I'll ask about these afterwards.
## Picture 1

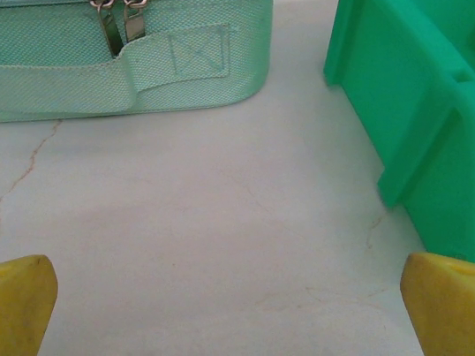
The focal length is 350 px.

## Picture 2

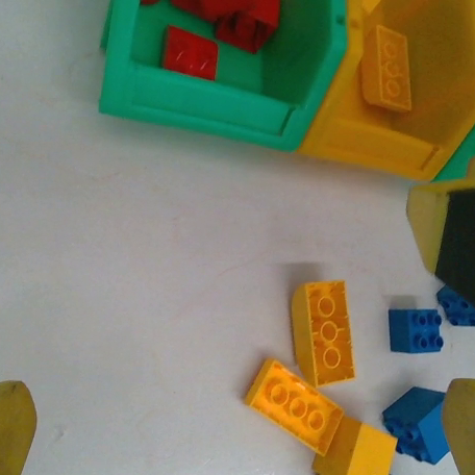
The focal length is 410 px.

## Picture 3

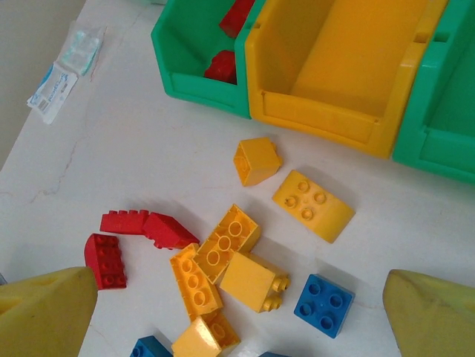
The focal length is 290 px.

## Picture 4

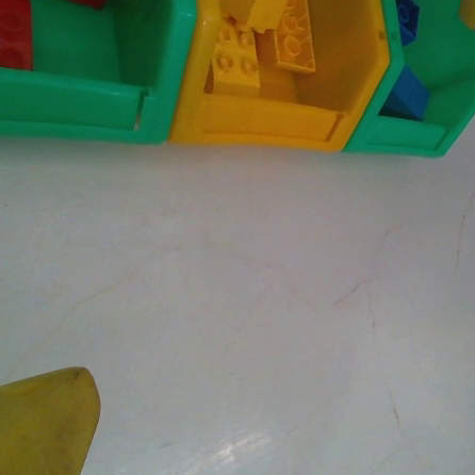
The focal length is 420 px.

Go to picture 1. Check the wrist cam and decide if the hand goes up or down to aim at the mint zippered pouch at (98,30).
Up

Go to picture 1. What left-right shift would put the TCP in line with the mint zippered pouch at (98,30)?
Left by 2.5 inches

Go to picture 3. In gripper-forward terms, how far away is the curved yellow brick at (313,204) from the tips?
4.9 inches

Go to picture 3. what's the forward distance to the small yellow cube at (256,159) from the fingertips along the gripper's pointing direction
6.5 inches

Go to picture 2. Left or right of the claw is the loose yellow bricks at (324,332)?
Right

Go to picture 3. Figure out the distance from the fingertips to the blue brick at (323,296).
5.3 inches

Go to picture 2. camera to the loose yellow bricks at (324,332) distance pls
10.5 inches

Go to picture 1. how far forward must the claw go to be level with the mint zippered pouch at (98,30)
4.2 inches

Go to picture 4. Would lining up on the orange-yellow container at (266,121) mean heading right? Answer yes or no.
No

